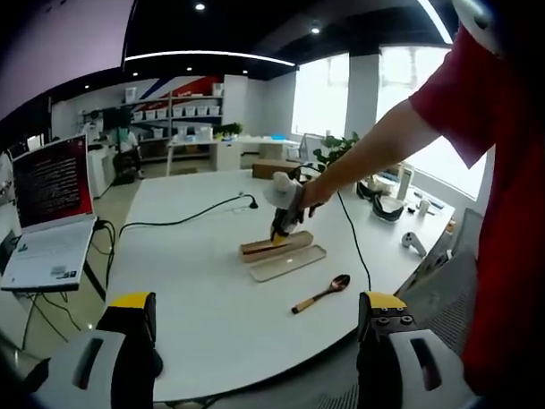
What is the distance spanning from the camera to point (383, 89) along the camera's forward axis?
88.74 inches

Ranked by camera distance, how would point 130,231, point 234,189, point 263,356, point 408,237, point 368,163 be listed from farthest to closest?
1. point 234,189
2. point 408,237
3. point 130,231
4. point 368,163
5. point 263,356

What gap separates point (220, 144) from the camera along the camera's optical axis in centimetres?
303.1

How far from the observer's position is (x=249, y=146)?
205.65 inches

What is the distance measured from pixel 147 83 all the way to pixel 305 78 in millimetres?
4927

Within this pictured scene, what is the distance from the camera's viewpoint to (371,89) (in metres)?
2.393

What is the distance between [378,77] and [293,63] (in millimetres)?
2766

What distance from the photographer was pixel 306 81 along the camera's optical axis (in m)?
4.038

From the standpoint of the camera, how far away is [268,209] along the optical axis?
31.12 inches

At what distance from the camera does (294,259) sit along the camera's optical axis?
0.518 metres

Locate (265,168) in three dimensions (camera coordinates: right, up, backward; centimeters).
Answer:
(-4.4, 22.1, -115.9)

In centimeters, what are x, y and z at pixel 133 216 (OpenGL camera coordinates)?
(-56.5, -4.5, -62.3)

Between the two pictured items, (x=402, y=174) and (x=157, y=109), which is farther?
(x=157, y=109)

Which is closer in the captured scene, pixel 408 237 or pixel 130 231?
pixel 130 231

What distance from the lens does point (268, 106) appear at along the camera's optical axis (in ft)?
18.920

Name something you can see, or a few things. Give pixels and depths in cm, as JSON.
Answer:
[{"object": "lid", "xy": [287, 262], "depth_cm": 50.1}, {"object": "case", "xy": [270, 248], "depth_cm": 53.3}, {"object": "spoon", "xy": [321, 293], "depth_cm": 39.8}]

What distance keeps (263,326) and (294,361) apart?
0.098 meters

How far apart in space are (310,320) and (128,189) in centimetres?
397.1
